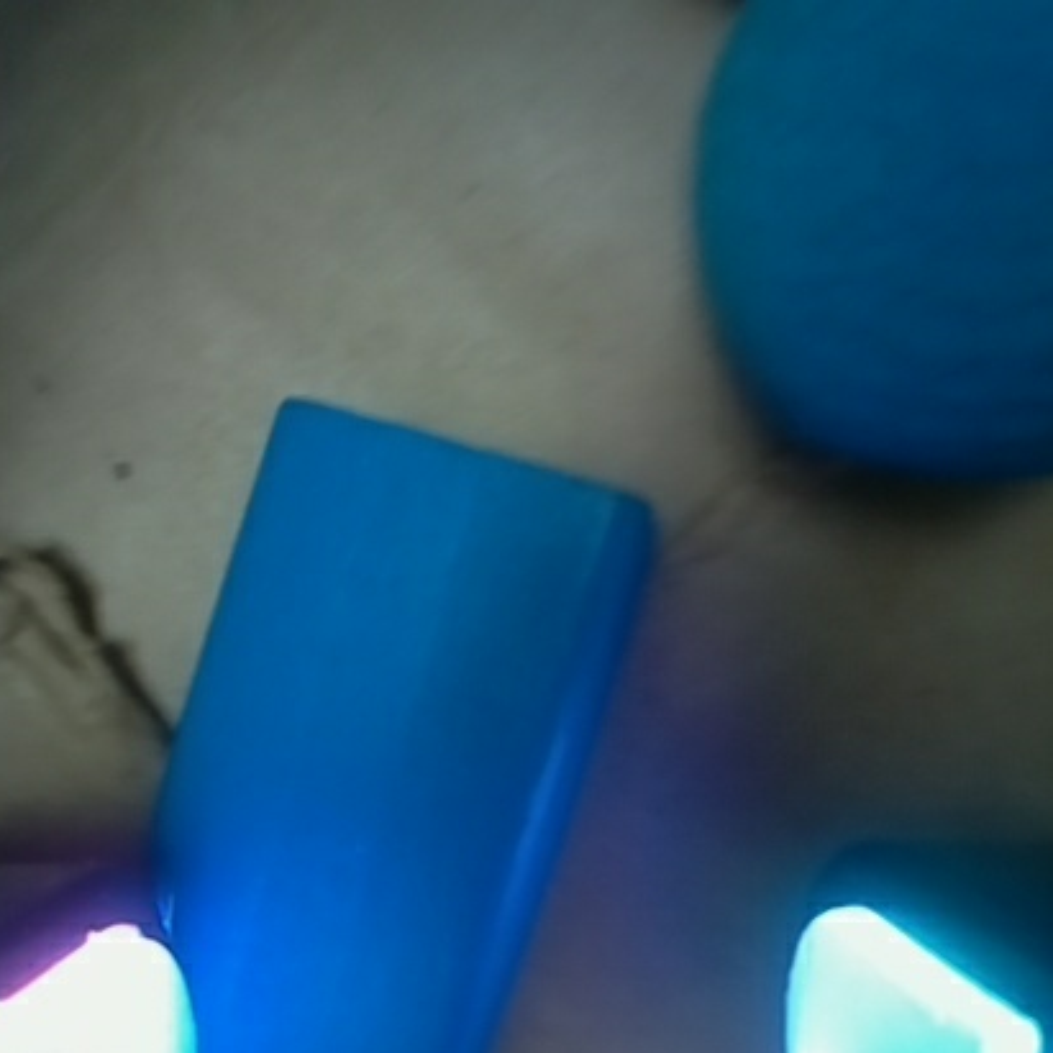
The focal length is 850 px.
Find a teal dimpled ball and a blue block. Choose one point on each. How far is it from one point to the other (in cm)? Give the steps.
Teal dimpled ball: at (1003, 224), depth: about 4.8 cm
Blue block: at (424, 626), depth: about 7.3 cm
Offset across the image: about 4.3 cm
Depth offset = 7.3 - 4.8 = 2.5 cm
Total distance = sqrt(offset across the image^2 + depth offset^2) = sqrt(4.3^2 + 2.5^2) = 5.0 cm
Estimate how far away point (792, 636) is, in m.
0.08
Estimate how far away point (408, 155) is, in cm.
7.5
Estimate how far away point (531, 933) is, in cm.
8.1
